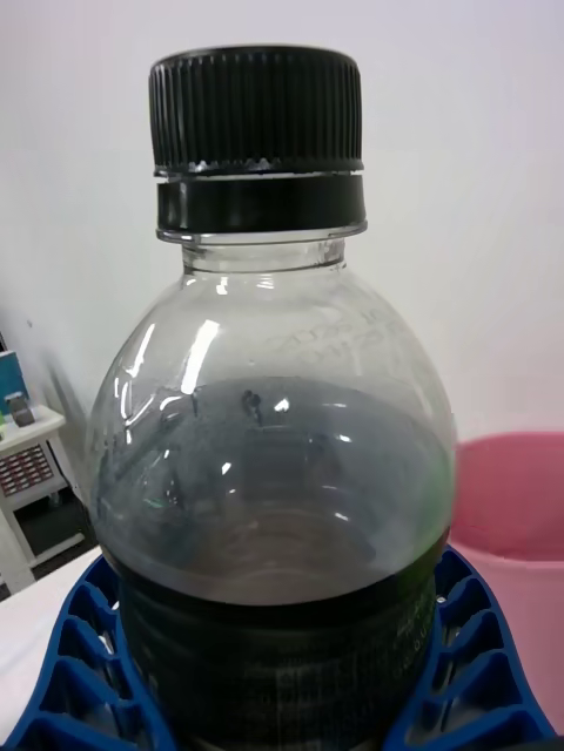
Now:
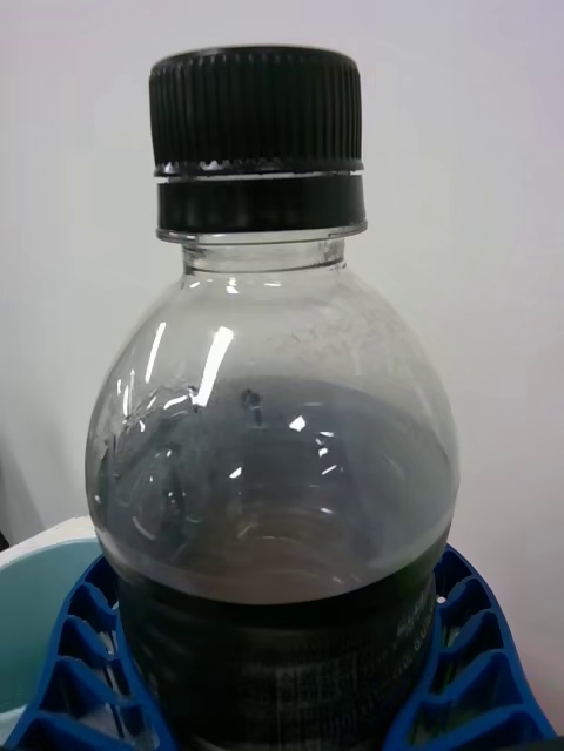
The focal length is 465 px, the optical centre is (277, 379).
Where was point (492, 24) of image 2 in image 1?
out of view
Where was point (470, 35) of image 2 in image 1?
out of view
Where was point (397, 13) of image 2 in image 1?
out of view
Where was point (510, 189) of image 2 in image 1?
out of view
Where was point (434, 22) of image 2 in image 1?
out of view
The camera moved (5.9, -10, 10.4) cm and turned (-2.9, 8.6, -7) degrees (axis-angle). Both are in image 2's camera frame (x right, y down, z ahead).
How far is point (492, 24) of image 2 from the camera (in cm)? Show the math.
Same point in image 1: out of view, so can't triangulate
Depth by eye ≈ 30.1 cm
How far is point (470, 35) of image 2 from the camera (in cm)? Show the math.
Same point in image 1: out of view, so can't triangulate
Depth by eye ≈ 30.9 cm
